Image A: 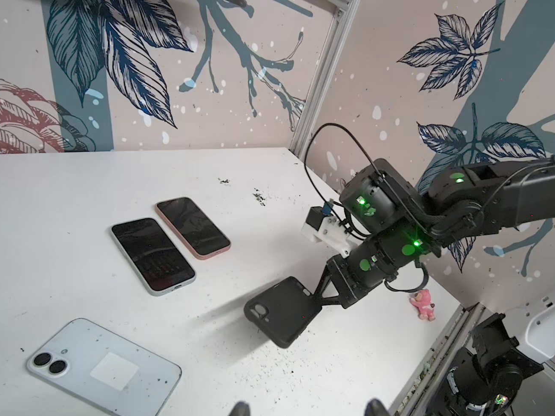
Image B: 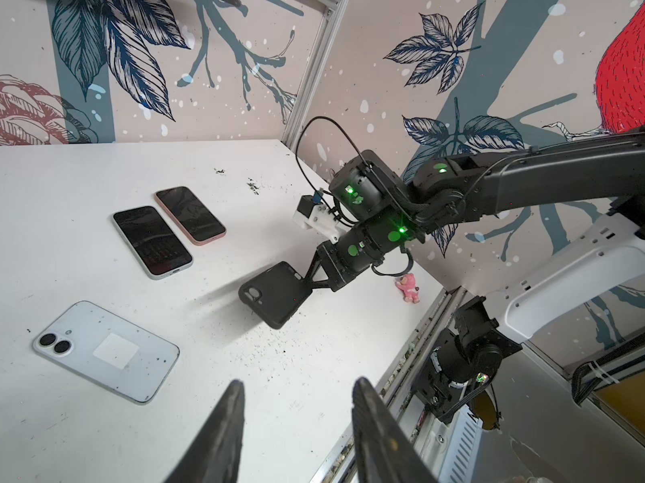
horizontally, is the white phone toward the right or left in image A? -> Left
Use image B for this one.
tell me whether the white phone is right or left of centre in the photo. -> Left
